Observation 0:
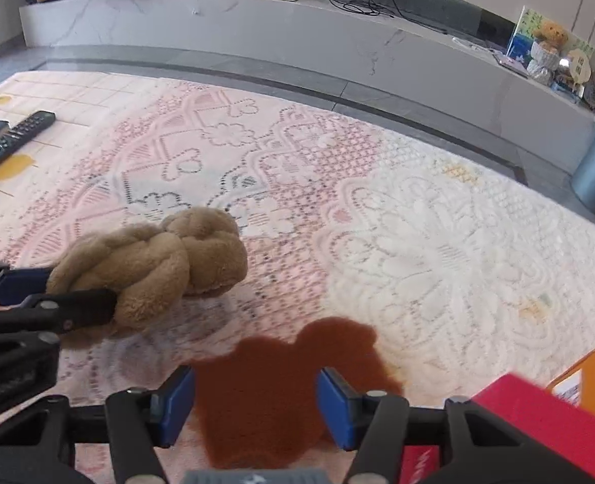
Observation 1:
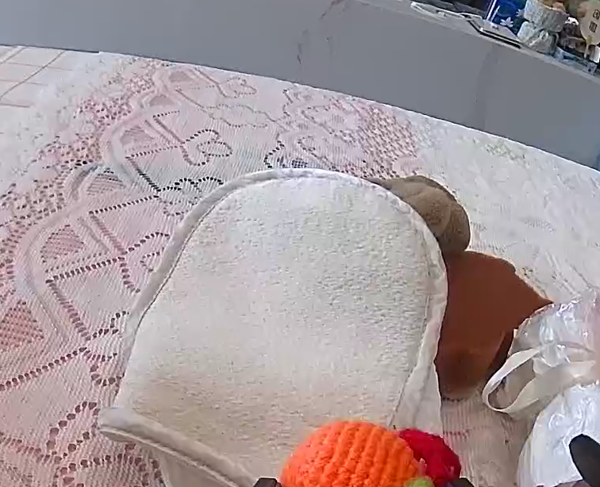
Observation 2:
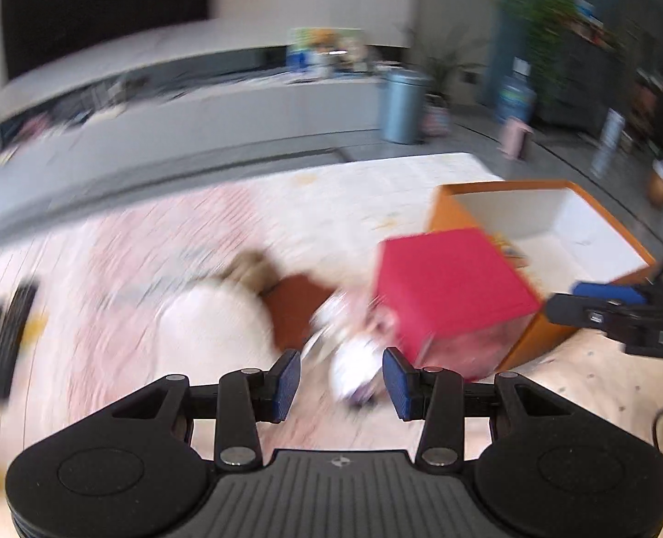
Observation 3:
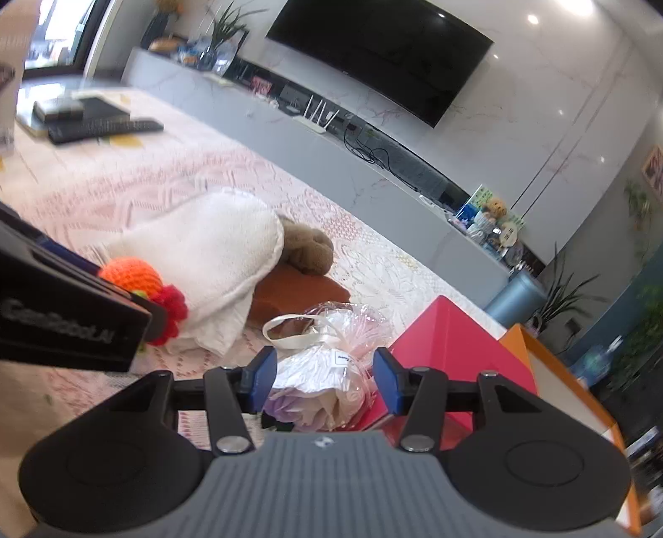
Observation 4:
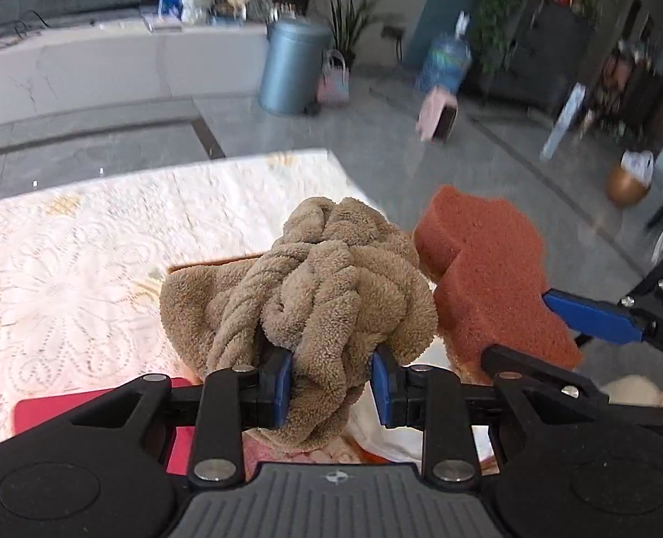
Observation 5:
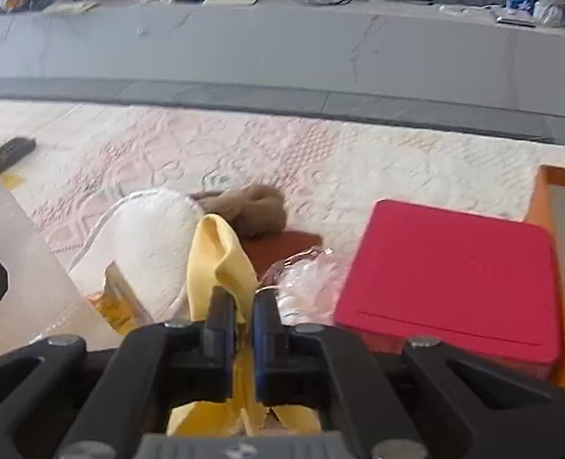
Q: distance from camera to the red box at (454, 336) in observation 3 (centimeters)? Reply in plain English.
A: Its depth is about 18.7 centimetres.
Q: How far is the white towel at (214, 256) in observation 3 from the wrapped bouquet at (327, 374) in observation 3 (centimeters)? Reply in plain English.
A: approx 12.6 centimetres
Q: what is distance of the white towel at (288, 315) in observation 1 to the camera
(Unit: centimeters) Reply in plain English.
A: Around 24.4 centimetres.
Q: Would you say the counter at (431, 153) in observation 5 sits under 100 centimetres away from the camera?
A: yes
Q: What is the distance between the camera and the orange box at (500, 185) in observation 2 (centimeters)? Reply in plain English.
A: That's 42.1 centimetres.
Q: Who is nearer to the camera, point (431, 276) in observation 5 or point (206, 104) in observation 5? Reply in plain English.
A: Should be point (431, 276) in observation 5.
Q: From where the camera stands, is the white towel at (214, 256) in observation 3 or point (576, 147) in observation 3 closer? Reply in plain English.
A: It's the white towel at (214, 256) in observation 3.
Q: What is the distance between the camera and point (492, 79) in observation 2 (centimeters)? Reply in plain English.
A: The depth is 207.2 centimetres.
